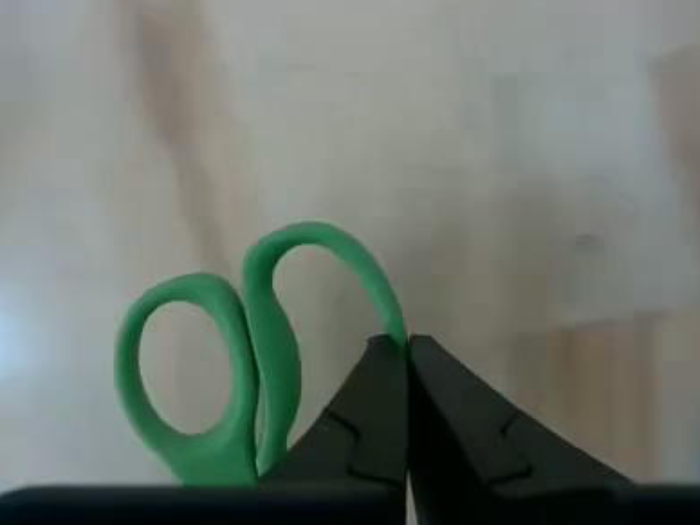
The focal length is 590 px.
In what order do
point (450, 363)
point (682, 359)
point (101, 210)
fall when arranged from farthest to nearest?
point (101, 210)
point (682, 359)
point (450, 363)

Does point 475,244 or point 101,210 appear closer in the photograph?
point 475,244

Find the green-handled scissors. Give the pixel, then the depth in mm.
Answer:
[240,376], 110 mm

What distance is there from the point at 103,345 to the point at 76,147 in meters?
0.051

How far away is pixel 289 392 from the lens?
112 millimetres

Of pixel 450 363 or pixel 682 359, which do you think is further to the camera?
pixel 682 359

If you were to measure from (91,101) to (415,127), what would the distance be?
8.3cm

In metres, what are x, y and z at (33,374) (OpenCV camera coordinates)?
(-0.084, 0.030, 0.154)

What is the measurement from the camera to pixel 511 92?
0.402 feet

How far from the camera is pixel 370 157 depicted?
13.0 centimetres

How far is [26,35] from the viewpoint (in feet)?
0.496

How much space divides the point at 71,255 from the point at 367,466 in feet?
0.386

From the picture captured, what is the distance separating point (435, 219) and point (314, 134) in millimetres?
34

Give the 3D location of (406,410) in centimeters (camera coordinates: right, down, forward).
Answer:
(0.7, 1.9, 7.7)

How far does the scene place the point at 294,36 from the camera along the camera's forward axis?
134 mm

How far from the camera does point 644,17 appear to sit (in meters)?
0.116

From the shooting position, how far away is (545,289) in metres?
0.122

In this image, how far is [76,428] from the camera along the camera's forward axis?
15.1cm
